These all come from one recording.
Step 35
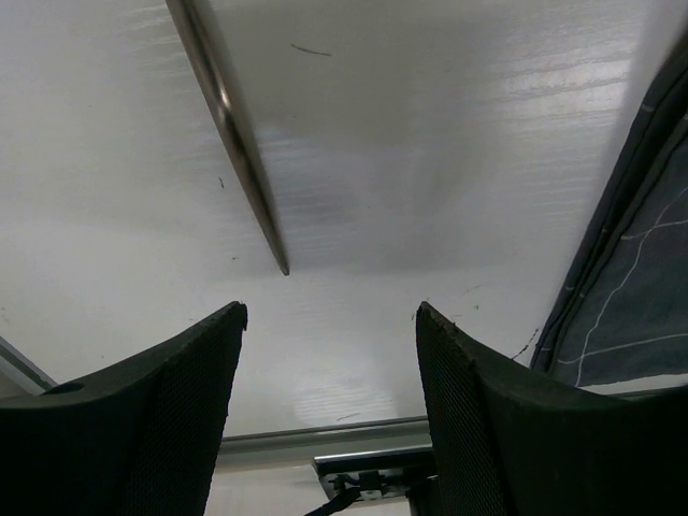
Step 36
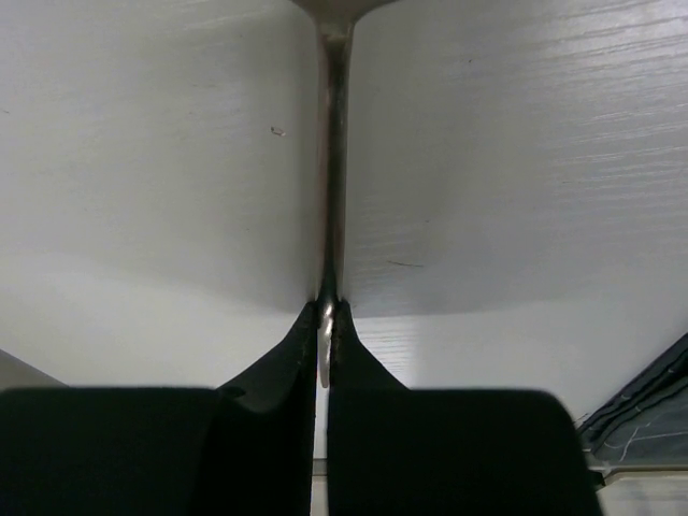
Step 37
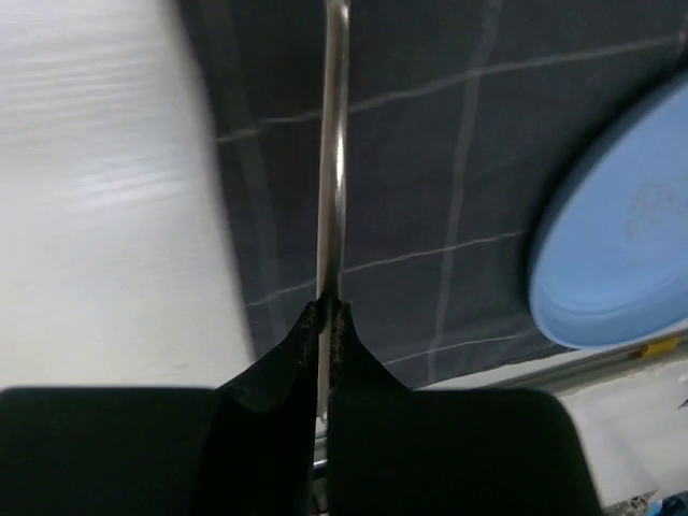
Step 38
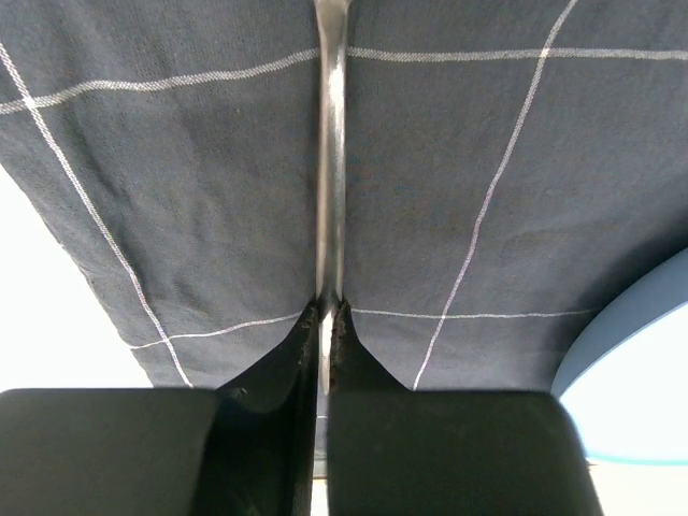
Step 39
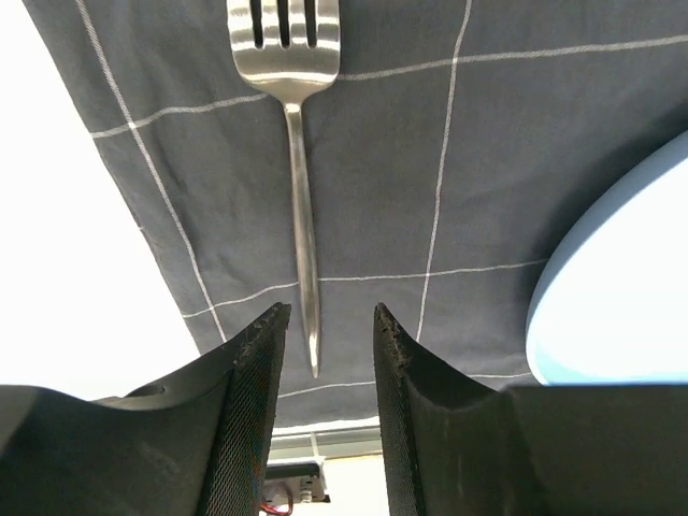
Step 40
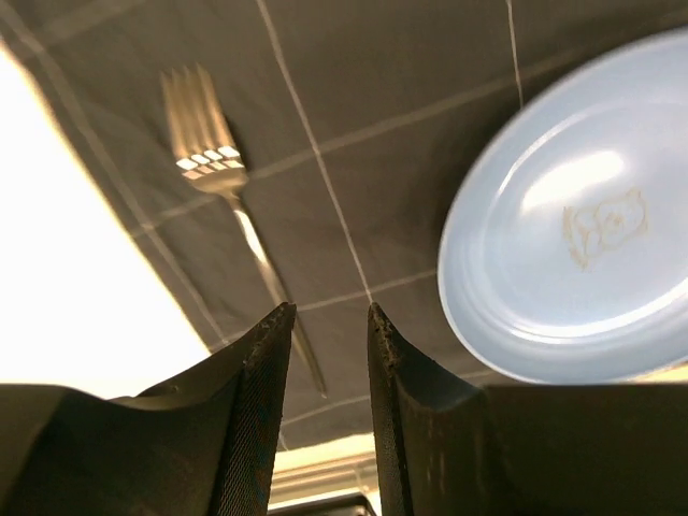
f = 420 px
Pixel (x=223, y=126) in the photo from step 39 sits 5.2 inches from the camera.
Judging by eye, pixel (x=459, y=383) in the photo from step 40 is 3.2 inches from the camera.
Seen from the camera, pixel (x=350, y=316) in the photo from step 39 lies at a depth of 8.1 inches.
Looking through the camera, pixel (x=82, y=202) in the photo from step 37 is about 6.5 inches away.
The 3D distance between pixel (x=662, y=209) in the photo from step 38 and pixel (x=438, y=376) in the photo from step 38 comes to 4.1 inches.
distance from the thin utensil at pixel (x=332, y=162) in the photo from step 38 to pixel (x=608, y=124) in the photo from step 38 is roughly 2.4 inches
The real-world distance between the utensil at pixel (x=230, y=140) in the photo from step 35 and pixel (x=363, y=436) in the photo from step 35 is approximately 9.6 inches.
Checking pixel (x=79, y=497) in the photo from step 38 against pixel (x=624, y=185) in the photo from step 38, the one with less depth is pixel (x=79, y=497) in the photo from step 38.
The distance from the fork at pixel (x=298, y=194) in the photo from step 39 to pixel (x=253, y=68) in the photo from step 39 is 1.8 inches.
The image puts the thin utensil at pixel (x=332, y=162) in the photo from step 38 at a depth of 3.8 inches.
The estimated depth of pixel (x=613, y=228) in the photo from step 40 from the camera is 9.2 inches.
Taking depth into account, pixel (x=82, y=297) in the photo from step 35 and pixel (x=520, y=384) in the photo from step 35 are 7.4 inches apart.
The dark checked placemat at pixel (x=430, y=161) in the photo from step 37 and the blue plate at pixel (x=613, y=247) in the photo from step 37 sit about 6.1 inches from each other.
